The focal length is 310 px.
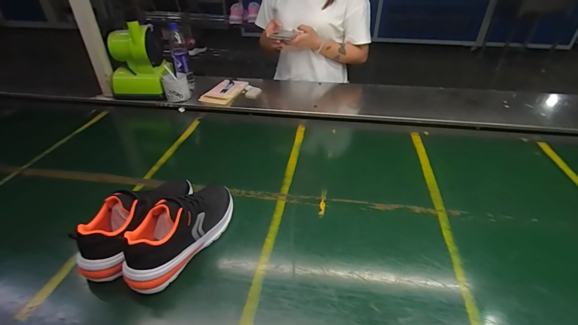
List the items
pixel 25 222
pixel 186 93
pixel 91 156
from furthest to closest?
pixel 186 93, pixel 91 156, pixel 25 222

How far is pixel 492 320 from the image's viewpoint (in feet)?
1.57

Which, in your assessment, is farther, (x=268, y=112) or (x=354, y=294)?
(x=268, y=112)

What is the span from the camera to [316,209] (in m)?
0.67

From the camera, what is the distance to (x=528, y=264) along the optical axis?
0.55 metres

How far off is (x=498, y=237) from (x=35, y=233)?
944 mm

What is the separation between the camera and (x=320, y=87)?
121.4 centimetres

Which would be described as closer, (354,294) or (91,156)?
(354,294)

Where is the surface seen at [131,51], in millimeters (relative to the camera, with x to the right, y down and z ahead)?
(-470, -331, 917)

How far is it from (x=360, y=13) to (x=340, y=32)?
0.09 meters

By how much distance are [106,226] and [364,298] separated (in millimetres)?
470

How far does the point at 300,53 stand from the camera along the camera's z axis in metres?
1.16

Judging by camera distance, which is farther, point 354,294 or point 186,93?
point 186,93

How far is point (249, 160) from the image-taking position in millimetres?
1016

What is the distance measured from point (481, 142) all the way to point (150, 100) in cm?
103.1

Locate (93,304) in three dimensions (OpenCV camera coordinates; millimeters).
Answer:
(-388, 282, 609)

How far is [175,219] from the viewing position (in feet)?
1.66

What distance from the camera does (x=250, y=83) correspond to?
46.18 inches

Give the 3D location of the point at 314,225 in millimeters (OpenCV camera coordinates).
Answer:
(52, 130, 631)

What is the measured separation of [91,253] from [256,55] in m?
1.63

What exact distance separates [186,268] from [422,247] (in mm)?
444

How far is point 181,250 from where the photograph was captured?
1.740 ft

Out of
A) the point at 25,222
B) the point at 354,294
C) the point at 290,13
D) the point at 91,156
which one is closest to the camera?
the point at 354,294
